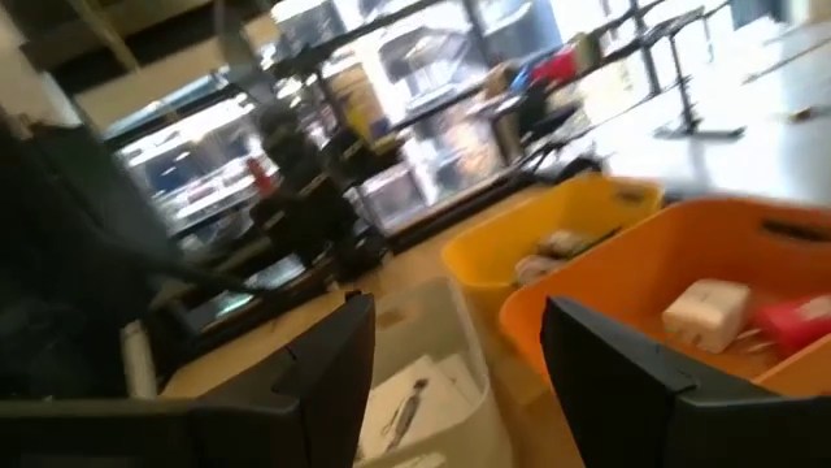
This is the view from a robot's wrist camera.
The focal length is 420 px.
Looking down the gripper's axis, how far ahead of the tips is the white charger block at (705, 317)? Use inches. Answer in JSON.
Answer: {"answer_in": 6.3}
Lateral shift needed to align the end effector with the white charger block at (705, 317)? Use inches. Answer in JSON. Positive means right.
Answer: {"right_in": 7.4}
